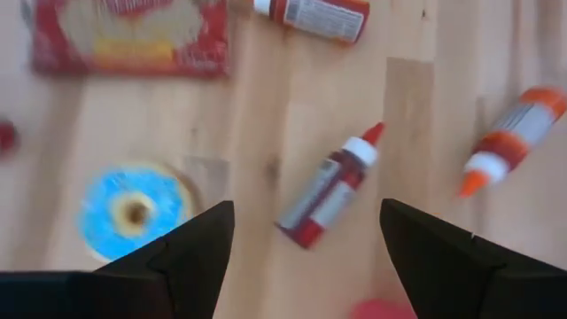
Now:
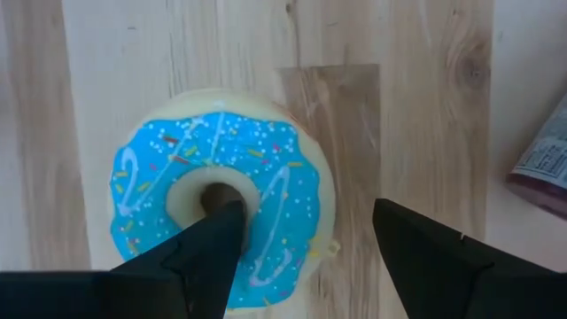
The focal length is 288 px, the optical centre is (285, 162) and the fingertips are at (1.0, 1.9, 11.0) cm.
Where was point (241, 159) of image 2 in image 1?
[151, 192]
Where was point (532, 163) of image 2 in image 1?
[285, 221]
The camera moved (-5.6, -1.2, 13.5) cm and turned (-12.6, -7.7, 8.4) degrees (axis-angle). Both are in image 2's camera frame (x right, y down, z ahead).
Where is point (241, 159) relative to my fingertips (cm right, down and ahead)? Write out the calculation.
Match in image 1: (151, 192)
Lens distortion: small
With the camera's turn undone = (151, 192) rotated by (12.6, 7.7, -8.4) degrees = (197, 144)
Disparity in x = 197 - 241 = -44 px
Pixels from centre = 197 - 285 = -88 px
Depth = (focal length * move right - pixels from centre * move ahead) / disparity = (288 * (-5.6) - (-88) * 13.5) / (-44) = (-1612.8 - (-1188)) / (-44) = -424.8 / (-44) = 9.7 cm
Right of the camera = (x - centre x) * depth / focal length = (241 - 285) * 9.7 / 288 = -1.5 cm
Down from the camera = (y - centre y) * depth / focal length = (159 - 162) * 9.7 / 288 = -0.1 cm
From the fingertips = (right, down, depth) - fingertips = (-1.5, -0.1, 9.7) - (1.0, 1.9, 11.0) = (-2.5, -2.0, -1.3) cm
Would closing now pinch that exact spot? no
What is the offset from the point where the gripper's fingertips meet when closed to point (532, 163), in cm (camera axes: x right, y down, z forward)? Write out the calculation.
Match in image 1: (285, 221)
Lens distortion: small
With the camera's turn undone = (285, 221) rotated by (12.6, 7.7, -8.4) degrees = (328, 154)
Disparity in x = 328 - 532 = -204 px
Pixels from centre = 328 - 285 = 43 px
Depth = (focal length * move right - pixels from centre * move ahead) / disparity = (288 * (-5.6) - 43 * 13.5) / (-204) = (-1612.8 - 580.5) / (-204) = -2193.3 / (-204) = 10.8 cm
Right of the camera = (x - centre x) * depth / focal length = (532 - 285) * 10.8 / 288 = 9.3 cm
Down from the camera = (y - centre y) * depth / focal length = (163 - 162) * 10.8 / 288 = 0.0 cm
From the fingertips = (right, down, depth) - fingertips = (9.3, 0.0, 10.8) - (1.0, 1.9, 11.0) = (8.3, -1.9, -0.2) cm
Would closing now pinch that exact spot? no
